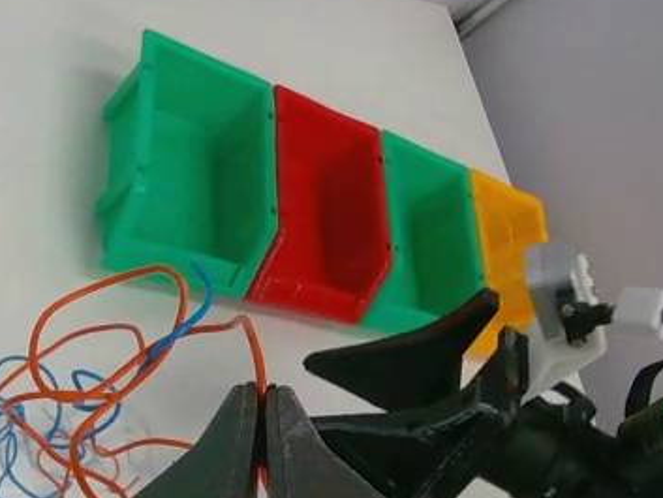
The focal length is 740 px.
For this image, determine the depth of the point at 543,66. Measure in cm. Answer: 99.6 cm.
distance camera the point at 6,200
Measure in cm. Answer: 51.8 cm.
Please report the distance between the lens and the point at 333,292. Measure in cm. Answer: 62.9 cm.
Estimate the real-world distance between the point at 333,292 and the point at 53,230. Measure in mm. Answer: 234 mm.
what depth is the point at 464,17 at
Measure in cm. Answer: 105.5 cm.
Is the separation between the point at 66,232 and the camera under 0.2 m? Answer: No.
